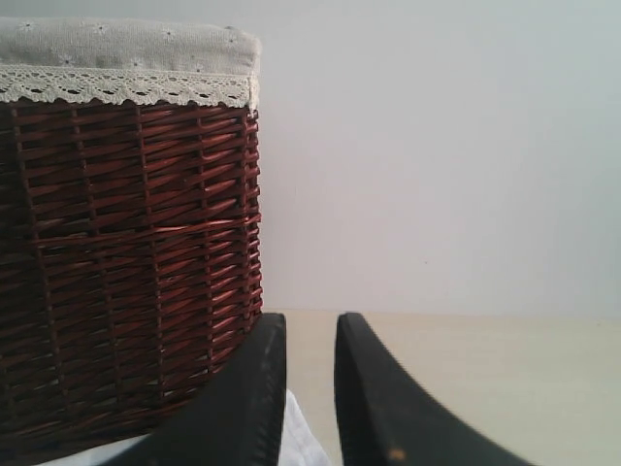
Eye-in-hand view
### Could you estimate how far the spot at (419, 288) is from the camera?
roughly 25.3 inches

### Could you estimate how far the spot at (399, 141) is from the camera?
roughly 22.7 inches

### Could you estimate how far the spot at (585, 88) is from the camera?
roughly 21.4 inches

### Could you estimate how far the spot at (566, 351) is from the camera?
roughly 22.1 inches

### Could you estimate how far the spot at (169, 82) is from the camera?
roughly 12.6 inches

